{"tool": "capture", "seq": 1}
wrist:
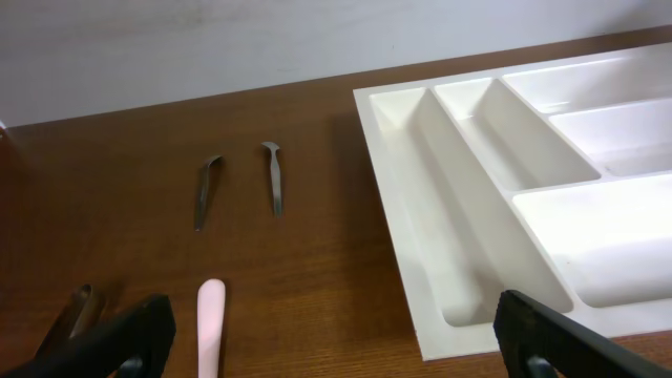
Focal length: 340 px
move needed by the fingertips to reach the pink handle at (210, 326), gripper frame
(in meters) left by 0.094 m, down by 0.130 m, forward by 0.111 m
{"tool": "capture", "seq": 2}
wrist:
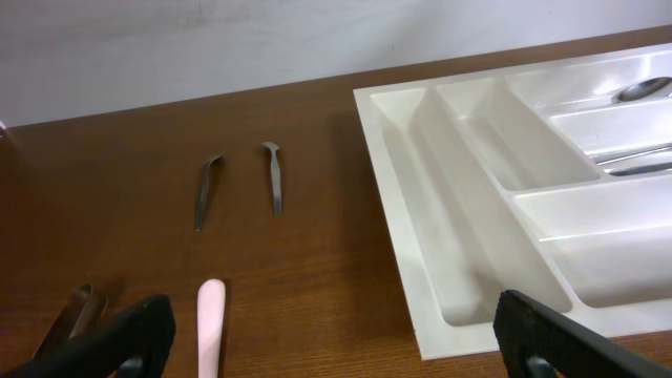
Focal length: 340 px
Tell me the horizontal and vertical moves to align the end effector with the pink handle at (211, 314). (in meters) left by 0.096 m, down by 0.128 m
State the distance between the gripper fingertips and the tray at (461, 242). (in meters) ~0.225 m
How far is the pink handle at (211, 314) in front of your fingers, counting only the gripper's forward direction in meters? ~0.120 m
